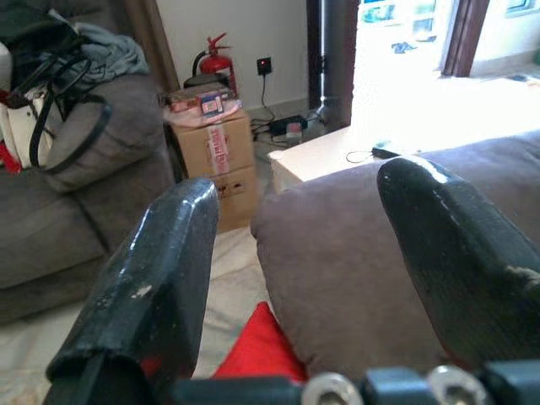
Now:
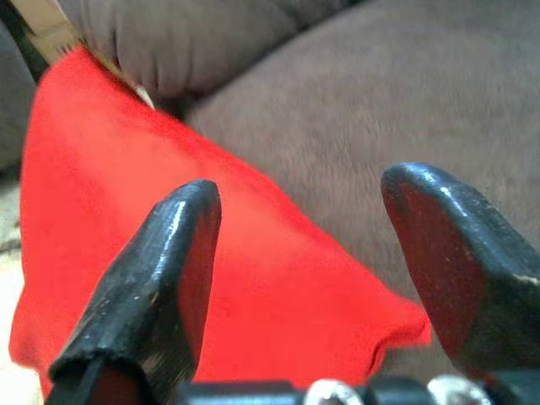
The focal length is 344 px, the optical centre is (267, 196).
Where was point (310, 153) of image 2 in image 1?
out of view
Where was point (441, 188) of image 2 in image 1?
on the gripper
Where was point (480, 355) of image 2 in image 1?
on the gripper
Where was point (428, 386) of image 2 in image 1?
on the gripper
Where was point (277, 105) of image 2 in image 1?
out of view
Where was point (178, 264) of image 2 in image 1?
on the gripper
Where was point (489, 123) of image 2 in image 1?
out of view
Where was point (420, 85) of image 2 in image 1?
out of view
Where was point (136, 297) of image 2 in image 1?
on the gripper
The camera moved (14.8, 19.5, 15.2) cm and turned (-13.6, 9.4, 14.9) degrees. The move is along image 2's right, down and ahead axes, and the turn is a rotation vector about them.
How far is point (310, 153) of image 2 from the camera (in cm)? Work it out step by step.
Same point in image 1: out of view, so can't triangulate
Estimated depth ≈ 24.0 cm
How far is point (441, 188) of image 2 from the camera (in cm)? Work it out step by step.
Same point in image 1: it moves with the camera, so can't triangulate
Estimated depth ≈ 7.5 cm
